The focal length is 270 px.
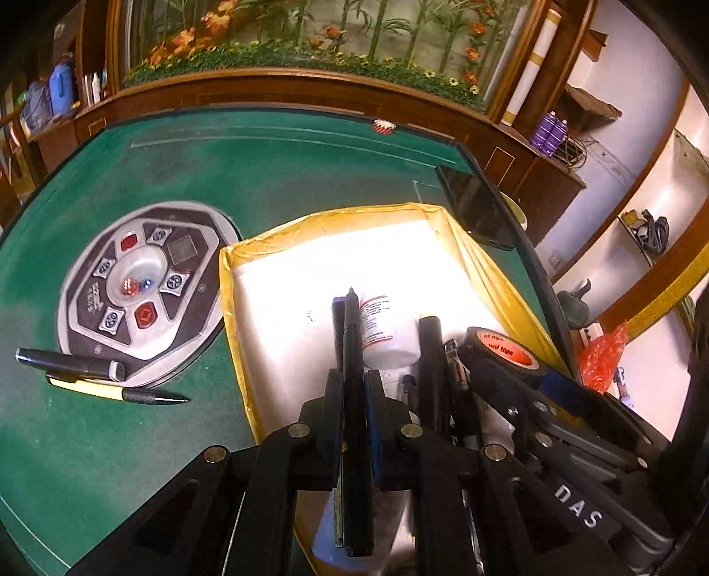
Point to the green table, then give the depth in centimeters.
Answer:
(222, 169), 26.8 centimeters

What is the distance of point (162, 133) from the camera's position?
312 mm

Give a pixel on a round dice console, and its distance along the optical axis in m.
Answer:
(142, 288), 0.168 m

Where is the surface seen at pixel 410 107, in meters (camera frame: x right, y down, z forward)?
(0.250, -0.816, 0.884)

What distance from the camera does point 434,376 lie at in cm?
15.0

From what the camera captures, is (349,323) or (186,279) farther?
(186,279)

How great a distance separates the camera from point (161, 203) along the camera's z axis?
0.222m

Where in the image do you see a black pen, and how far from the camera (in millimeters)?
(353, 355), 137 millimeters

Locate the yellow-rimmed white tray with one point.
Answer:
(284,235)

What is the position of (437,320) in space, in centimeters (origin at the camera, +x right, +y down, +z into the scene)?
(5.7, 1.0, 17.2)

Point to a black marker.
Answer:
(67, 361)

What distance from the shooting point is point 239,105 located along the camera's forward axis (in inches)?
15.17

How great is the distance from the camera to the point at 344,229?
193 millimetres

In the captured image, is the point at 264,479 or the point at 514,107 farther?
the point at 514,107

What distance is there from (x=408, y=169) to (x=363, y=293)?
0.250 m

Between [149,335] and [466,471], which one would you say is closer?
[466,471]

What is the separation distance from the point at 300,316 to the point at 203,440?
0.332ft

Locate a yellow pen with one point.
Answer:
(115, 392)

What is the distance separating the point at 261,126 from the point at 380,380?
1.392 ft

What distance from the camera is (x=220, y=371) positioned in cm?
15.4

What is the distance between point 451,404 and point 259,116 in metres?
0.500

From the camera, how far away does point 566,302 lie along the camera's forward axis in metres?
0.956

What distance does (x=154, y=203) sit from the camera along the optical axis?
0.221 meters
